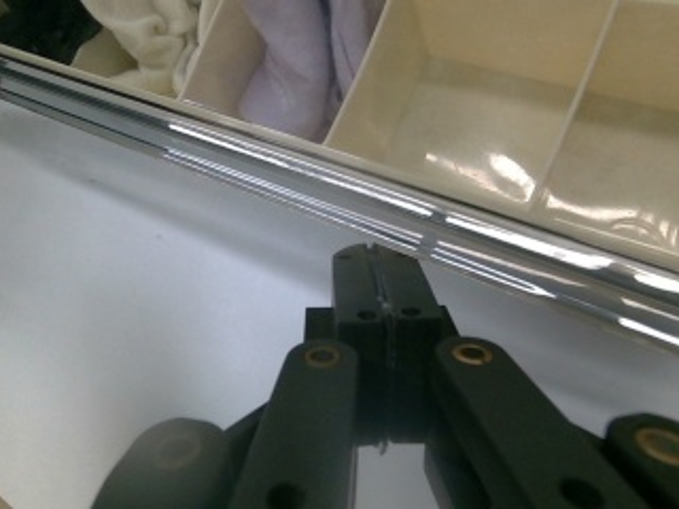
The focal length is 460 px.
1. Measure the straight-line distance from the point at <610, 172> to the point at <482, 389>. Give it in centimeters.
12.2
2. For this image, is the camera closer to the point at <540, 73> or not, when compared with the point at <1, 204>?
yes
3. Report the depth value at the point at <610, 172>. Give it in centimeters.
15.2
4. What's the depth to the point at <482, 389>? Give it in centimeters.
6.3
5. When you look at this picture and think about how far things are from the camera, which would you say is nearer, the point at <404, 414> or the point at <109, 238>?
point at <404, 414>
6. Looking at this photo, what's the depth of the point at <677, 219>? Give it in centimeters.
14.4
